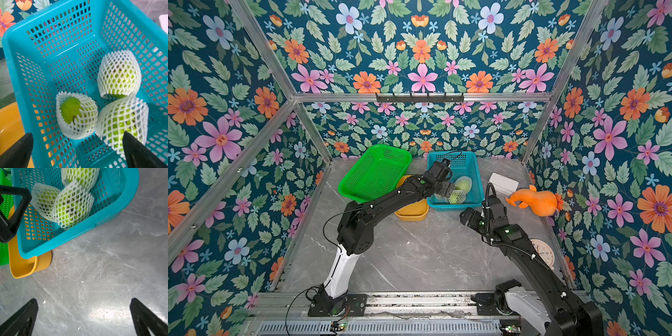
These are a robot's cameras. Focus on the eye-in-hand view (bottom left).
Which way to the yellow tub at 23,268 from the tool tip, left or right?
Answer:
Left
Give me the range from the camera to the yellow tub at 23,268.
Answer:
35.6 cm
